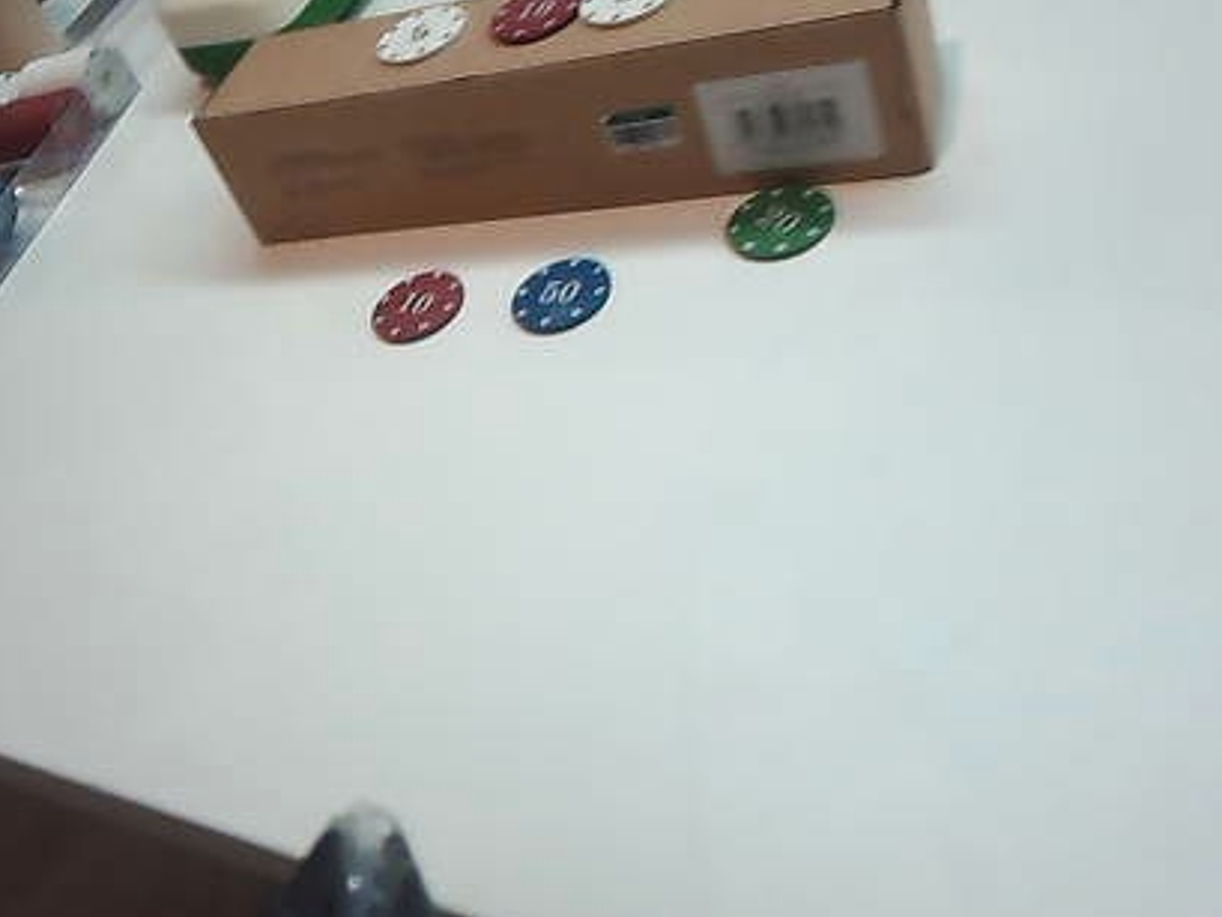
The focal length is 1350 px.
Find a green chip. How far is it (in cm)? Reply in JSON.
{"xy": [775, 222], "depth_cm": 48.0}
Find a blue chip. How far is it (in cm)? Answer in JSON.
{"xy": [563, 294], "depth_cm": 49.5}
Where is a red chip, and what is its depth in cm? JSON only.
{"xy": [536, 13], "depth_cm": 51.8}
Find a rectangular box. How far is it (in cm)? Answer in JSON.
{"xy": [787, 70], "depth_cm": 46.1}
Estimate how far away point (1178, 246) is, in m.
0.405
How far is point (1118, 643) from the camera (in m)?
0.322
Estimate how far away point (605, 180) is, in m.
0.518
